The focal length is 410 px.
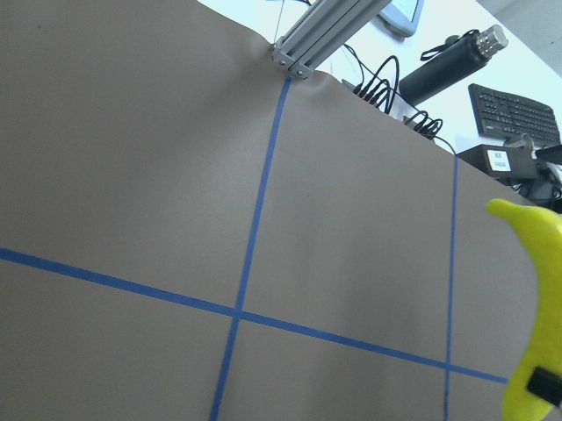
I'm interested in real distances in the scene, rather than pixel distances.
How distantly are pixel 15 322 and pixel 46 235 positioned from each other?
8.5cm

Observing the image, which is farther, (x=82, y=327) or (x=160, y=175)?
(x=160, y=175)

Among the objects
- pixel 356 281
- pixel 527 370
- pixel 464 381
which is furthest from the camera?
pixel 464 381

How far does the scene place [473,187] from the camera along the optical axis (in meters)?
0.82

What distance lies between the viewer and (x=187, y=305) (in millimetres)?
463

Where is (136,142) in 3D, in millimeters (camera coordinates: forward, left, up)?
(475, 168, 81)

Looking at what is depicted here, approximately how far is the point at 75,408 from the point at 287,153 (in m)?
0.40

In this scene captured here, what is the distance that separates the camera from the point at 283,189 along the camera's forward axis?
1.873 ft

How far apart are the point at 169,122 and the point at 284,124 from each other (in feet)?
0.57

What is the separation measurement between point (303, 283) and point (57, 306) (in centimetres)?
29.3

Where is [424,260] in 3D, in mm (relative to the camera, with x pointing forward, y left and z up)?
(692, -243, -81)

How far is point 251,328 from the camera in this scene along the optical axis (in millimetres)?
497

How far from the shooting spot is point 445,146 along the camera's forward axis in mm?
962

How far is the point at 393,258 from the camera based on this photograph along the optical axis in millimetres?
655

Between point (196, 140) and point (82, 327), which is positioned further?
point (196, 140)

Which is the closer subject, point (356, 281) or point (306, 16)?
point (306, 16)

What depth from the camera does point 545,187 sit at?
109.3 cm

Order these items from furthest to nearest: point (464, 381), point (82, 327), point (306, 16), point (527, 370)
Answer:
point (464, 381) > point (306, 16) > point (82, 327) > point (527, 370)

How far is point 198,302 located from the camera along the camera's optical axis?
0.47 meters

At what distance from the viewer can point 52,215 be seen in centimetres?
41.2

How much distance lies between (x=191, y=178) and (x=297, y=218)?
0.520 ft

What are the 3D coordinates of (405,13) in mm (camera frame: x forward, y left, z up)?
(966, -295, 472)

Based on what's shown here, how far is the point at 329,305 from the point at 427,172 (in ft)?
1.11
